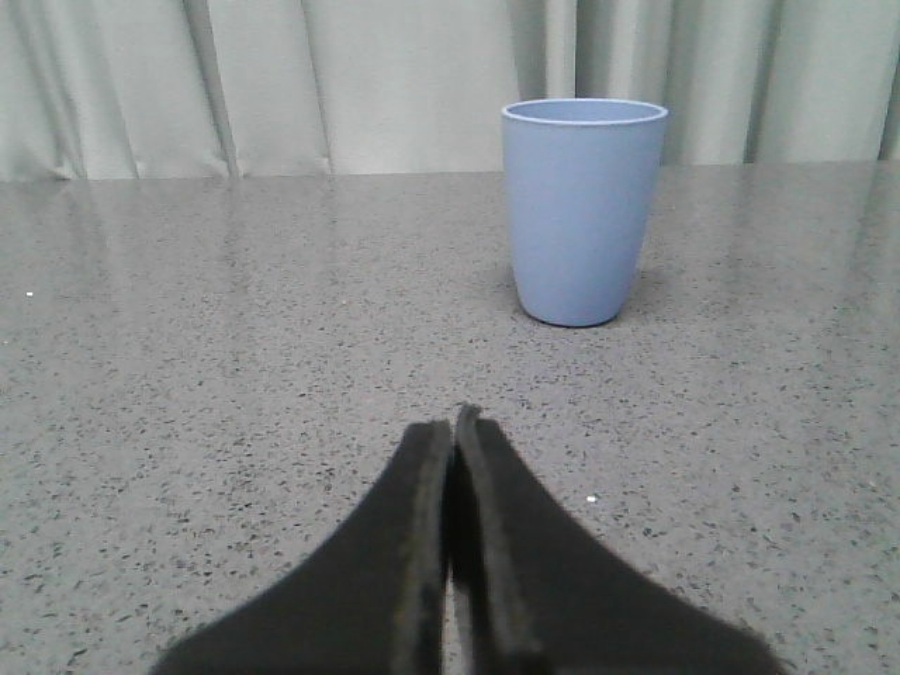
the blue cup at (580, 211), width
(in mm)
69 mm
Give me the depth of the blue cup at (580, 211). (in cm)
31.8 cm
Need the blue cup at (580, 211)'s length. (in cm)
12.1 cm
